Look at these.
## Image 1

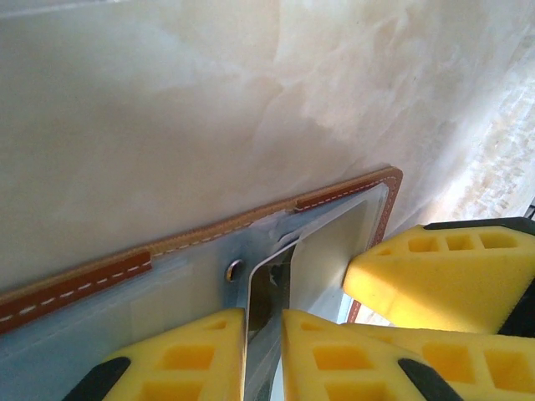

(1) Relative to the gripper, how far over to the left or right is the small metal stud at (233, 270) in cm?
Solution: 0.8 to the left
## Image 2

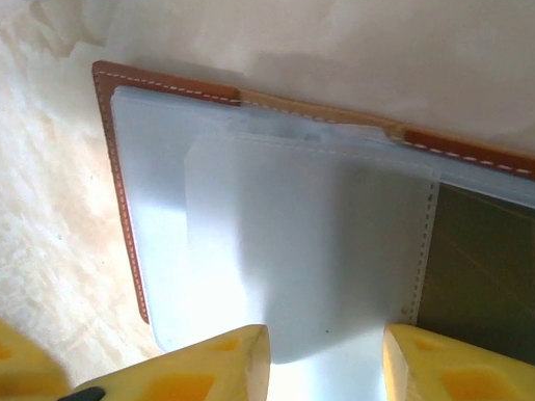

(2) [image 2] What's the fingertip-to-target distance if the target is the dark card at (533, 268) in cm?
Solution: 4.7
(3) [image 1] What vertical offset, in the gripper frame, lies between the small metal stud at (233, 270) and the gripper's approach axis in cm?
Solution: 1.7 up
